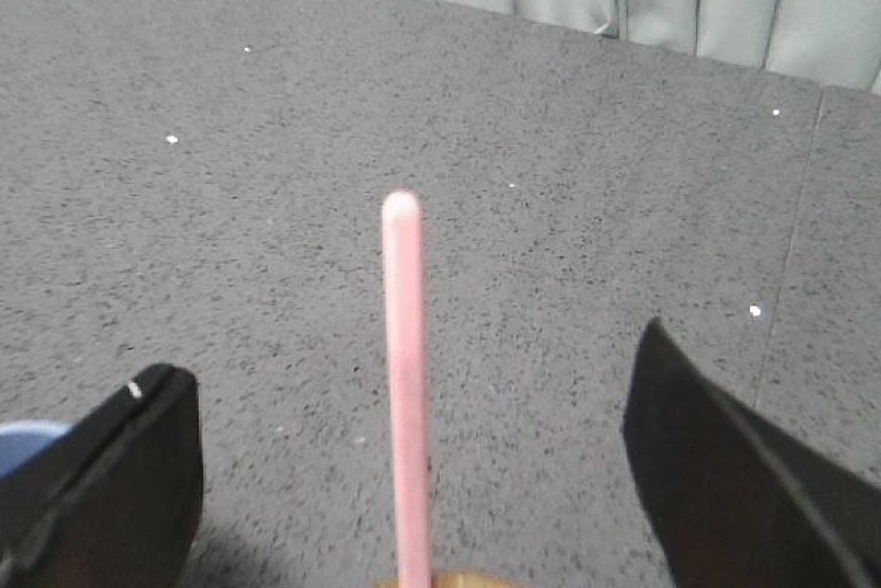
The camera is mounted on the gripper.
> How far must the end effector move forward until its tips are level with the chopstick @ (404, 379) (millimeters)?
Close to 36 millimeters.
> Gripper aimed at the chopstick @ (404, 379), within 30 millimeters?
yes
